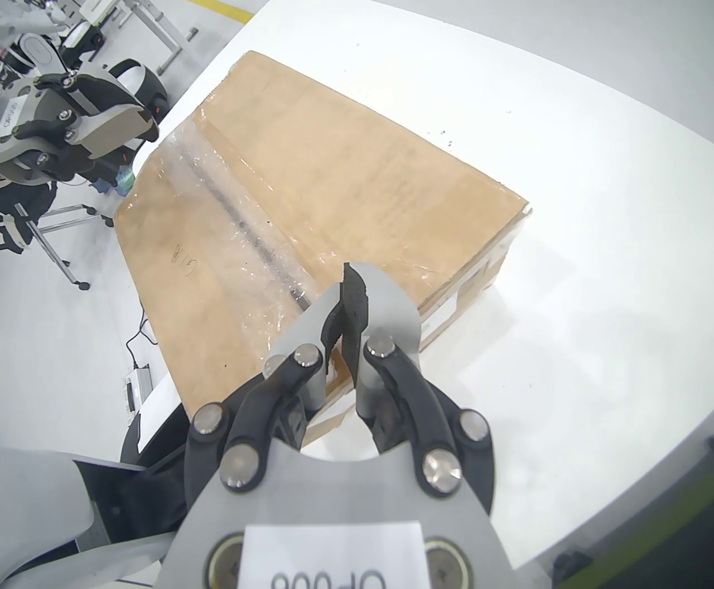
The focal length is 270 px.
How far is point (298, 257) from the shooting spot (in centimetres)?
17.4

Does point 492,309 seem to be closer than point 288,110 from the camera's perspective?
No

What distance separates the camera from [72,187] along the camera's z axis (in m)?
2.066

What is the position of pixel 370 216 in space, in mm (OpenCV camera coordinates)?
(15, -42, 161)

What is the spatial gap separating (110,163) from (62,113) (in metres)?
2.091

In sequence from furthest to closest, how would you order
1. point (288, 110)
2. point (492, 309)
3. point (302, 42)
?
point (302, 42)
point (492, 309)
point (288, 110)

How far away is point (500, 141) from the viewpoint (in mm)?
300

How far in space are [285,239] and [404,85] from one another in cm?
34.9

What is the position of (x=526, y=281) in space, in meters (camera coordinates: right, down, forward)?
(0.180, -0.005, 0.258)

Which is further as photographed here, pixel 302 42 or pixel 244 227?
pixel 302 42

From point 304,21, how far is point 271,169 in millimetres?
539

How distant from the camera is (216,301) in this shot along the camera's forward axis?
196mm

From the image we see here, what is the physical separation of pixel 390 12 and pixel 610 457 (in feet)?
2.166

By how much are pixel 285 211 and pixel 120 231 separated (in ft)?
0.720

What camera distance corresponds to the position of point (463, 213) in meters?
0.138

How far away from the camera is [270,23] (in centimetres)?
55.8

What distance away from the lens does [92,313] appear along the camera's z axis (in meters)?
1.558

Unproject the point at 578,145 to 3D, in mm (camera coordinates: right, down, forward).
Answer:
(250, -151, 264)

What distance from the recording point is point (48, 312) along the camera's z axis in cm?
175.7

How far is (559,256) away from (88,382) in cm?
206.5

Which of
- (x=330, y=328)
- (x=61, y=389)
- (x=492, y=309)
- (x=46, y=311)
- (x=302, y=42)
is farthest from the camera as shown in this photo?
(x=46, y=311)

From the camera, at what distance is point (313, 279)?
0.165 metres
